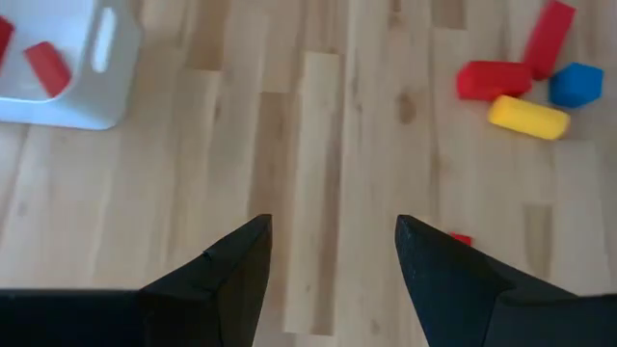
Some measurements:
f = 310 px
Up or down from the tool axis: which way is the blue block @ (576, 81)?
Go up.

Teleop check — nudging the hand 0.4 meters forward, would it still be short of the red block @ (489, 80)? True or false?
false

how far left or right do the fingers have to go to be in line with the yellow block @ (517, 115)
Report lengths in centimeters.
Around 18.9 centimeters right.

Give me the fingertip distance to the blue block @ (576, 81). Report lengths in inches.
Roughly 13.2 inches.

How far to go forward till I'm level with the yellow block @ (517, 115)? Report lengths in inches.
About 8.1 inches along the axis.

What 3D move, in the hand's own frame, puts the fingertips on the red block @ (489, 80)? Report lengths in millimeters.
Shift 163 millimeters right, 40 millimeters up and 219 millimeters forward.

